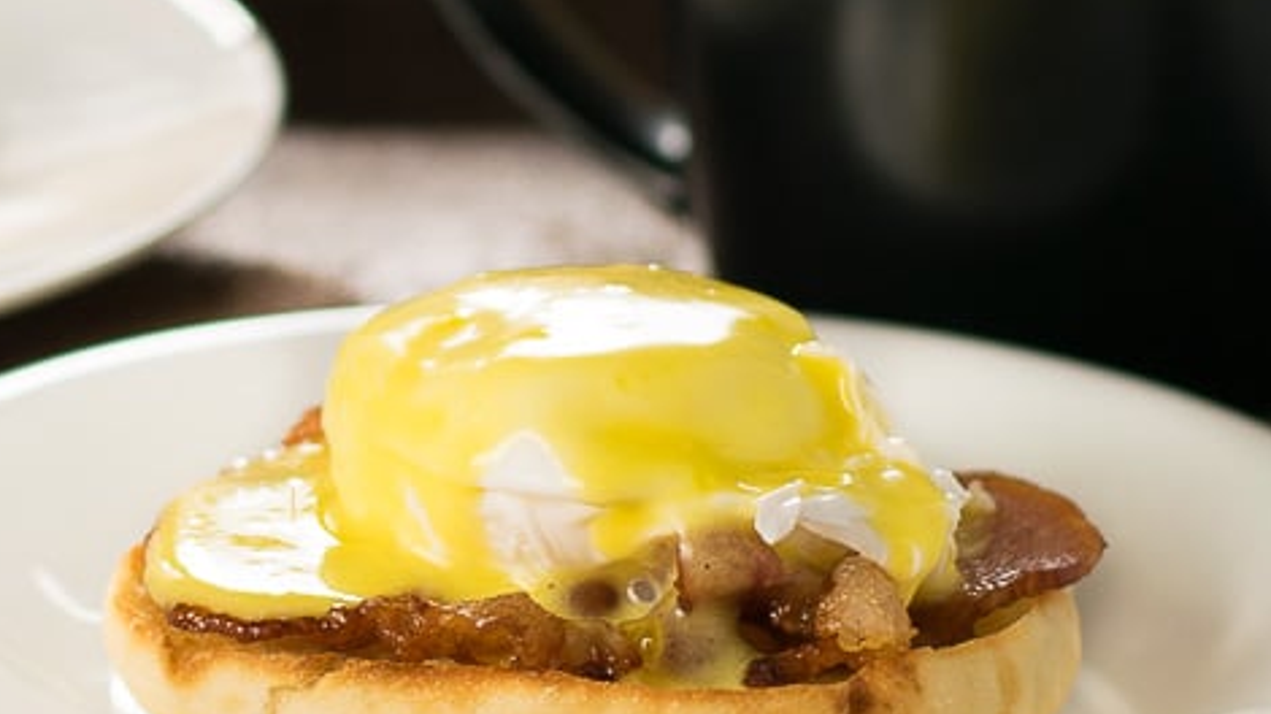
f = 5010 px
How big is the depth gap between the surface at (461,212) and the surface at (442,507)? Roughly is fine. Tell me briefly.
=> Depth difference is 18 cm.
The poached egg at (561,453) — depth? Roughly is fine. Tell me briefly.
=> About 48 cm from the camera.
Need depth of the surface at (885,699) from the camera. Roughly is fine. Tell me briefly.
=> Looks like 47 cm.
